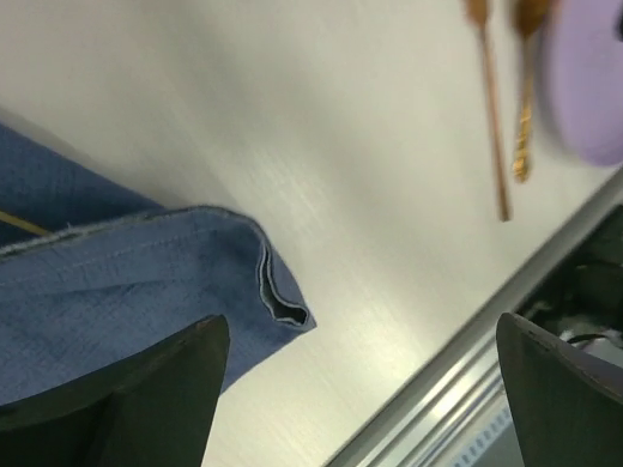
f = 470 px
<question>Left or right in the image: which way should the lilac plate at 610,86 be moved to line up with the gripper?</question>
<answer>Left</answer>
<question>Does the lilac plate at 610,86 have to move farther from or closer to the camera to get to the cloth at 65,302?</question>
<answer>Closer</answer>
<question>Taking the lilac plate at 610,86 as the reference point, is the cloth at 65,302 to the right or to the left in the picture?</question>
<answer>Left</answer>
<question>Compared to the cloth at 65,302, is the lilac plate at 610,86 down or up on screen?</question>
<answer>Up</answer>
